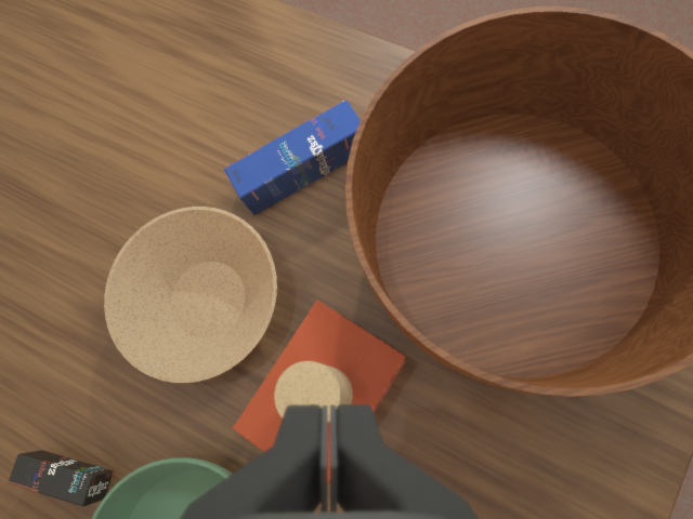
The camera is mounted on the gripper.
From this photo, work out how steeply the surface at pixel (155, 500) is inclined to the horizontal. 0°
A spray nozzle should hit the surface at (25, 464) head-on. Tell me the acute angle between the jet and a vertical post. 1°
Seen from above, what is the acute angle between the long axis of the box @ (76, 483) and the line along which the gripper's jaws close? 14°
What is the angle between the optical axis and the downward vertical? 16°
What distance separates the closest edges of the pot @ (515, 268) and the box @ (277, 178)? 0.8 inches
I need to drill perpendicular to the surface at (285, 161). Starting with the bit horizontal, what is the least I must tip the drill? 90°
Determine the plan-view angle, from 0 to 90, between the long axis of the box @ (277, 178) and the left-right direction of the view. 29°
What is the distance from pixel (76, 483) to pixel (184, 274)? 5.5 inches
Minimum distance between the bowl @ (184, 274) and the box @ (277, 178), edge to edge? 0.4 inches
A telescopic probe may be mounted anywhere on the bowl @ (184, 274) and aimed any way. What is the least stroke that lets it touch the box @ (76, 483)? 2.6 inches
